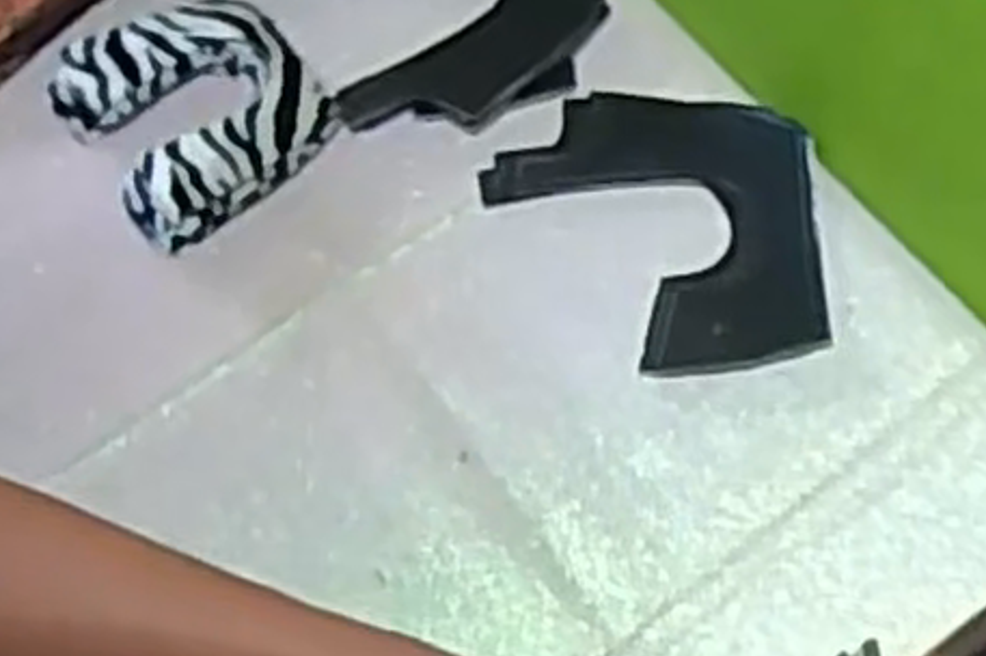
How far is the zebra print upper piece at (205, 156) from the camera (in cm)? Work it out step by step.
Edges: (118, 23), (250, 210)
Physical size ≈ 14.0 cm
Apparent size = sqrt((250 - 118)^2 + (210 - 23)^2) = 229 px
Focal length ≈ 1570 px
Depth = focal length * physical size / apparent size = 1570 * 14.0 / 229 = 96.0 cm
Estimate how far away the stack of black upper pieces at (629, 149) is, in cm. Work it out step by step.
Edges: (480, 198), (813, 198)
Physical size ≈ 19.6 cm
Apparent size = 813 - 480 = 333 px
Depth = focal length * physical size / apparent size = 1570 * 19.6 / 333 = 92.4 cm
